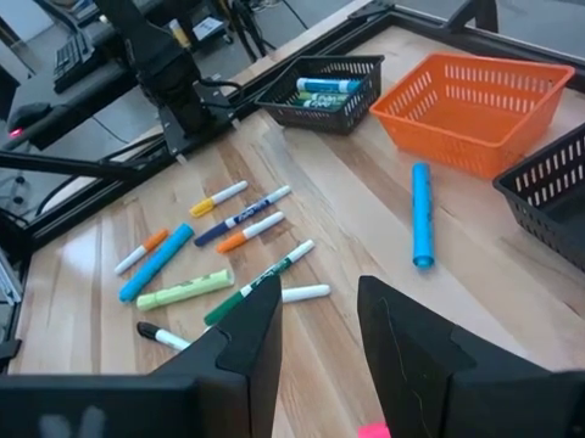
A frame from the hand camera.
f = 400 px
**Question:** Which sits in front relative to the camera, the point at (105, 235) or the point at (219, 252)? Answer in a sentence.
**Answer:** Checking the point at (105, 235) against the point at (219, 252), the one with less depth is the point at (219, 252).

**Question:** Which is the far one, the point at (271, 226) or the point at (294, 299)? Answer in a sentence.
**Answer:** Of the point at (271, 226) and the point at (294, 299), the one with the larger depth is the point at (271, 226).

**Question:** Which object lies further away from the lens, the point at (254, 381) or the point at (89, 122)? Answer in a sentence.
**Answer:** Between the point at (254, 381) and the point at (89, 122), the one lying at greater depth is the point at (89, 122).

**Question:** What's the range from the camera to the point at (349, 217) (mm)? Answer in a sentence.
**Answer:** From where the picture was taken, the point at (349, 217) is about 421 mm away.

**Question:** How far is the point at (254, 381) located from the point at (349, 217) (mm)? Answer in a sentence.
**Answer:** The straight-line distance between the point at (254, 381) and the point at (349, 217) is 365 mm.

